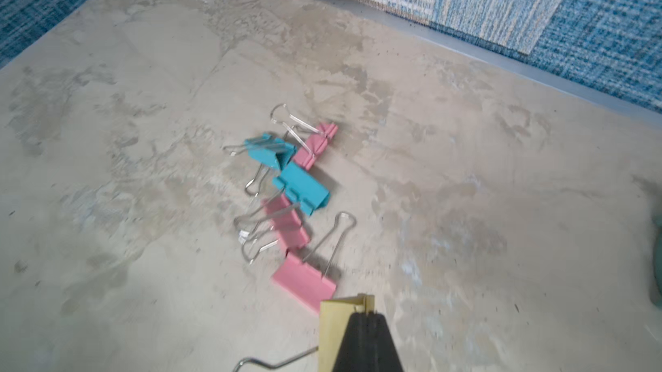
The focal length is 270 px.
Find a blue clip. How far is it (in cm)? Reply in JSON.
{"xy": [305, 191], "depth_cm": 25.8}
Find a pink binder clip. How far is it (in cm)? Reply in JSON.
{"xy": [296, 275], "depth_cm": 23.2}
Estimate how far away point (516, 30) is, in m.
0.326
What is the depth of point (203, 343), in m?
0.229
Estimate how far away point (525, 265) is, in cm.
24.2
